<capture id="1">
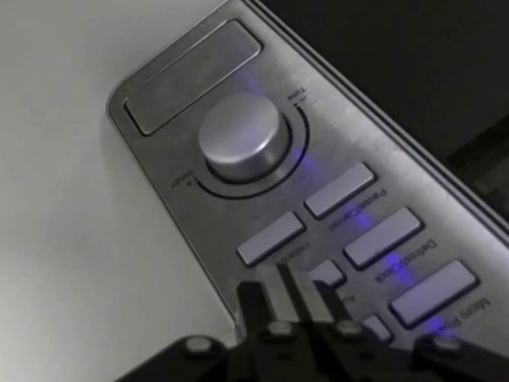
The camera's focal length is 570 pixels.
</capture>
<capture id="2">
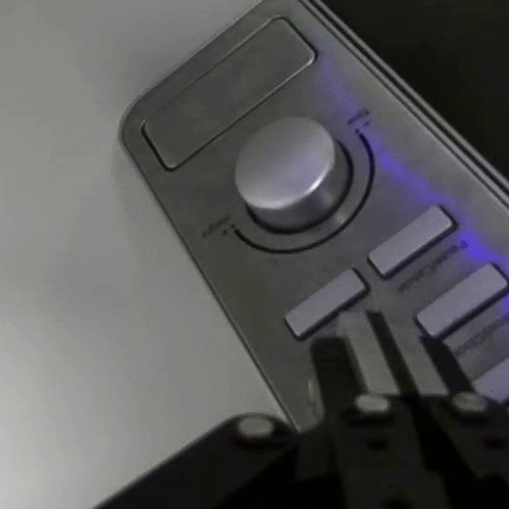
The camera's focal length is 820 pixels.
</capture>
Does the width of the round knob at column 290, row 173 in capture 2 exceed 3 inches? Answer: No
